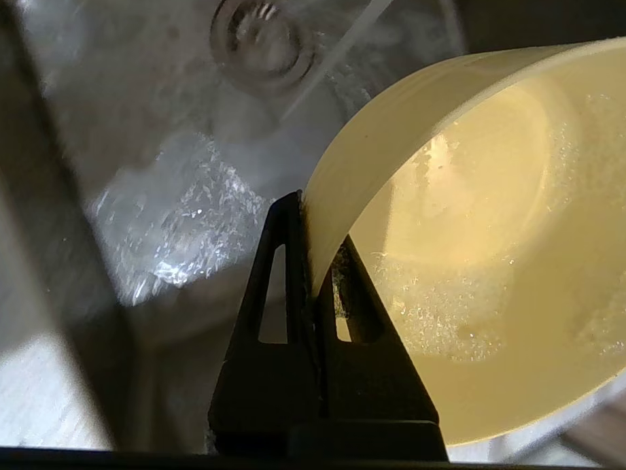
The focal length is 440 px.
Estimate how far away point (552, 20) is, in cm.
42.3
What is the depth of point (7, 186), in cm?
24.4
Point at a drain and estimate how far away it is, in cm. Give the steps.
Location: (262, 45)
Edge pixels: (217, 9), (300, 80)
Size in the image = √((300 − 217)² + (80 − 9)²) = 109 px
True size ≈ 11.4 cm
Distance = focal length × true size ÷ size in the image = 440 × 11.4 ÷ 109 = 46.0 cm
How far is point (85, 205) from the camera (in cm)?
43.7
